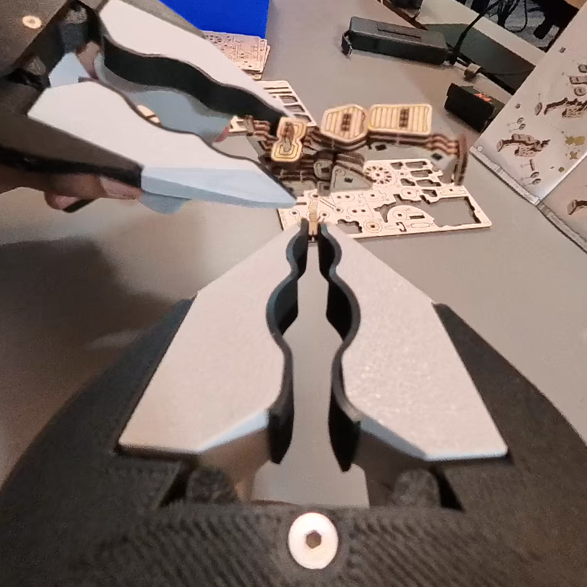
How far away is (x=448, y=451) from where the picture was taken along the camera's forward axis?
6.5 cm

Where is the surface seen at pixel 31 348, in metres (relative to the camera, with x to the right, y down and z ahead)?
(-0.131, 0.026, 0.217)

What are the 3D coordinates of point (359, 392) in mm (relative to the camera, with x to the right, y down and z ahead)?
(12, 17, 75)

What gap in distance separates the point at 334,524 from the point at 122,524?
0.094 feet

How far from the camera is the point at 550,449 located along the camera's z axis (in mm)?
65

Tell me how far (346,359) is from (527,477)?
34 mm

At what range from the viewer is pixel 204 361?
0.08 meters

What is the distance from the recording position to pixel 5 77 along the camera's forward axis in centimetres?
14.2

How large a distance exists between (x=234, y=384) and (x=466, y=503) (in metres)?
0.04

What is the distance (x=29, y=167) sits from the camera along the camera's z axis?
0.480 ft

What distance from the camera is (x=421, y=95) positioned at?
43.9 cm

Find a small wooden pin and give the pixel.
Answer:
(312, 215)

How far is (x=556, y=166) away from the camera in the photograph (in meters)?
0.32

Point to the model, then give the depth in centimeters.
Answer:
(376, 137), 14.7 centimeters

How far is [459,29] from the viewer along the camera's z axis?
59.7 centimetres

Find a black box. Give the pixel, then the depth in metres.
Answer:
[397, 40], 0.482 metres

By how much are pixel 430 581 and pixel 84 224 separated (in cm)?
28.0
